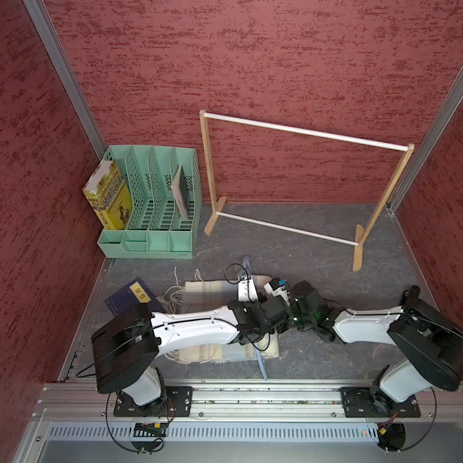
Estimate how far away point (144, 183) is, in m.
1.18
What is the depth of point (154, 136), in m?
1.02
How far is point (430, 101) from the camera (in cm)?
91.7
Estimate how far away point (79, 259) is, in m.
0.93
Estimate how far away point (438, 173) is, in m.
0.99
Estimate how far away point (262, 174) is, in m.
1.15
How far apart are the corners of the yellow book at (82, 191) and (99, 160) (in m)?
0.14
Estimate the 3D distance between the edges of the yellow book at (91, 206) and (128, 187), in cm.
17.0
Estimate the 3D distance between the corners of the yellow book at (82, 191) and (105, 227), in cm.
15.7
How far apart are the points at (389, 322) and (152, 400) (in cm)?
53.5
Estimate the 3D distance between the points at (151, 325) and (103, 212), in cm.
63.6
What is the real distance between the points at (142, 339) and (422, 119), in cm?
108.7
